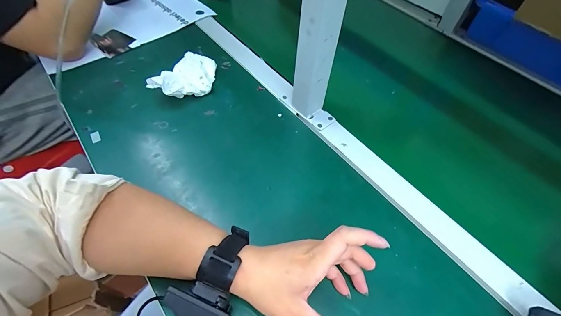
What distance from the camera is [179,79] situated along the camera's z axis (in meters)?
0.460

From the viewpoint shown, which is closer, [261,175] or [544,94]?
[261,175]

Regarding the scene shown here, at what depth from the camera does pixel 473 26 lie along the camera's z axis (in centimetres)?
58.7

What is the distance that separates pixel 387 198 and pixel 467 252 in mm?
113

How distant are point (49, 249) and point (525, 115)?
2.854ft

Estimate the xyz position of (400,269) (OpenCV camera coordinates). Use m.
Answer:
(0.142, 0.131, 0.319)

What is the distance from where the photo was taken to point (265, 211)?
358 millimetres

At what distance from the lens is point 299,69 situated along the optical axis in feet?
1.281

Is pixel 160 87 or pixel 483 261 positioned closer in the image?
pixel 483 261

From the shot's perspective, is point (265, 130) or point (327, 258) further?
point (265, 130)

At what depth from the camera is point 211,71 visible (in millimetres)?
494

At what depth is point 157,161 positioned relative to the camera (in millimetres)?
394

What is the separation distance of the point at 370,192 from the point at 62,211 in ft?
1.151

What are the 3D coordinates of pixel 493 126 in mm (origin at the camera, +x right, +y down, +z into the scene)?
(518, -76, 654)

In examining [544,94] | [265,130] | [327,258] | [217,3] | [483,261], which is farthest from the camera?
[217,3]

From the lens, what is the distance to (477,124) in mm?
674

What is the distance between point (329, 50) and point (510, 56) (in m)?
0.487

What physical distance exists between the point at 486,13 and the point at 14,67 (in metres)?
0.999

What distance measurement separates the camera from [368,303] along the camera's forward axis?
29.5cm

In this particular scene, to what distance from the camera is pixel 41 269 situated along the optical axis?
23.9 centimetres

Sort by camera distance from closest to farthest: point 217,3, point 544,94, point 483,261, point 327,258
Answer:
point 327,258, point 483,261, point 544,94, point 217,3

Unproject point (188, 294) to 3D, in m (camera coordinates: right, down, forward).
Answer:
(-0.089, 0.132, 0.261)

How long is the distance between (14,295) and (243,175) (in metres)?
0.248
